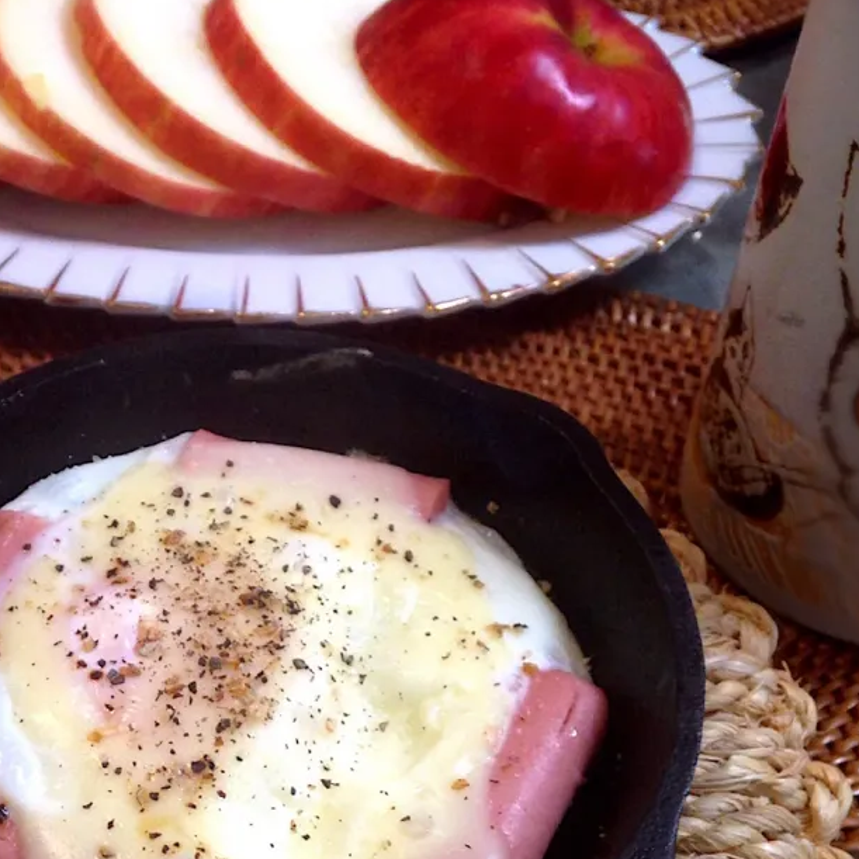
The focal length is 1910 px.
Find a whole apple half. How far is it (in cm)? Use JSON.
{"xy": [532, 86], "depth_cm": 44.9}
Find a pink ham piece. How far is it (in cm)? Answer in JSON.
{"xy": [525, 800], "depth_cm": 31.7}
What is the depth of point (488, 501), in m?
0.372
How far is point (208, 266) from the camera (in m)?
0.458
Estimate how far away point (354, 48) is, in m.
0.486
